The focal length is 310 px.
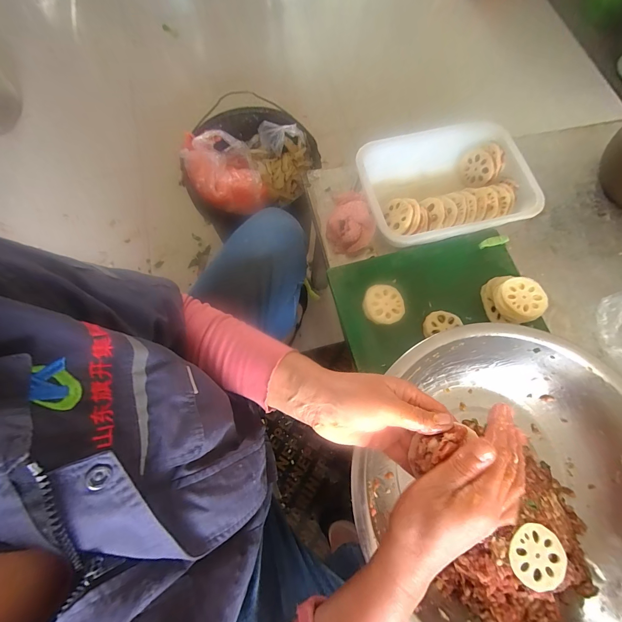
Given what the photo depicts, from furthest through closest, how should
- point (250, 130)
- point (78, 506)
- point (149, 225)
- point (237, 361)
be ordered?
point (149, 225) > point (250, 130) > point (237, 361) > point (78, 506)

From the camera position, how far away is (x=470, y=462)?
0.253m

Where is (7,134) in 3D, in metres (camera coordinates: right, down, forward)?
(-1.036, -0.603, 1.045)

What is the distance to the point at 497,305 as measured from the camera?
476 millimetres

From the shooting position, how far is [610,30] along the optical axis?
121.4 centimetres

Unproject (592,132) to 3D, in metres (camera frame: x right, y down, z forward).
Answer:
(0.590, -0.373, 0.642)

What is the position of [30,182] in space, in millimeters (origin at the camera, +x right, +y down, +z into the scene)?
(-977, -449, 1067)

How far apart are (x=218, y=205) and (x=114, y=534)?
2.004 ft

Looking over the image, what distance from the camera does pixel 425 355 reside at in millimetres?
403

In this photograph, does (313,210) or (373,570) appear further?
(313,210)

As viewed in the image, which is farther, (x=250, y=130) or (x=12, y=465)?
(x=250, y=130)

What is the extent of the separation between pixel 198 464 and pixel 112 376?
110 millimetres

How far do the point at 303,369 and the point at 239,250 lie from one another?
0.247m

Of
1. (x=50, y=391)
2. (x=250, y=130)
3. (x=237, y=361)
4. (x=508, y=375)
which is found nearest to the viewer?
(x=50, y=391)

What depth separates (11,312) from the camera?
163mm

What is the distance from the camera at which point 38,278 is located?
0.612 feet

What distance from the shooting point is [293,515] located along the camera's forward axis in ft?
2.544

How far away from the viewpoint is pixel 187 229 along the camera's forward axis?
1.007 m

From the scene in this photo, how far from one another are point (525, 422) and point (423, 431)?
0.938 ft

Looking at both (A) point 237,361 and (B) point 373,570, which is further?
(A) point 237,361

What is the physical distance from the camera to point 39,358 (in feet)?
0.572

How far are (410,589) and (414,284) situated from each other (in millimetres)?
392

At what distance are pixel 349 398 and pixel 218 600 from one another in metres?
0.181
